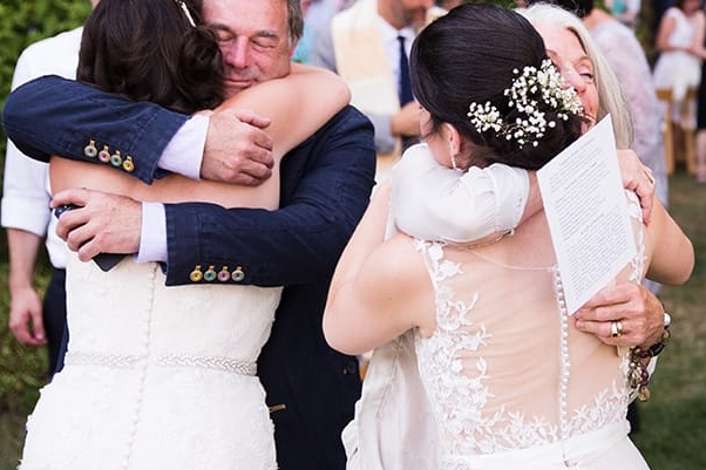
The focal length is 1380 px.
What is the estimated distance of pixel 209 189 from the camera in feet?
8.42

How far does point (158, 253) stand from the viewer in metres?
2.47

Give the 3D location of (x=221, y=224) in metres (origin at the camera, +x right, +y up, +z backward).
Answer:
(-0.24, 0.02, -2.50)

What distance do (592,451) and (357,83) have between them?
3.33 metres

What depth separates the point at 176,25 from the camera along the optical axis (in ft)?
8.16

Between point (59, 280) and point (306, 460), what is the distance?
1.39m

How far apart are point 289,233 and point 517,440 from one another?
1.85ft

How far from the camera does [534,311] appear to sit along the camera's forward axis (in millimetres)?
2366

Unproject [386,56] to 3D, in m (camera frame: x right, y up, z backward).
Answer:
(0.14, 0.73, -5.68)

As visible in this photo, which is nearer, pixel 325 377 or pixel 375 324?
pixel 375 324

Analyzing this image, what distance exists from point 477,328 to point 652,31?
1449 cm

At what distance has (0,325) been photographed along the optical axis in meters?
6.60

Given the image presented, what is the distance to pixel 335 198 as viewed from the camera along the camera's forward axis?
2722 mm

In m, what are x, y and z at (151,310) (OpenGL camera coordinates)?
(-0.38, -0.14, -2.57)

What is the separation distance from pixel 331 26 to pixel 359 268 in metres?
3.51

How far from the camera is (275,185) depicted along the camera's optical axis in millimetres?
2673

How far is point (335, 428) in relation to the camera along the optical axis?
2.90 metres

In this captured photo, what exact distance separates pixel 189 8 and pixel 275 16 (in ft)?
0.63

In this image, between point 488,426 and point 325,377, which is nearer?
point 488,426

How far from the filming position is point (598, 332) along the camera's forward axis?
2388 millimetres

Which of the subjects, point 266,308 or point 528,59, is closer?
point 528,59
